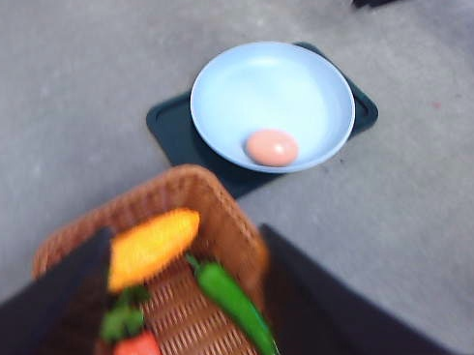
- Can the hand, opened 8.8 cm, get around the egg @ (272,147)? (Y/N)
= Y
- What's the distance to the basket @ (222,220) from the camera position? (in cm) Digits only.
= 45.0
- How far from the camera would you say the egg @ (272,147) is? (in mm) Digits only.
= 506
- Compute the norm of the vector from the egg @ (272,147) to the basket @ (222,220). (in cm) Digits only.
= 11.1
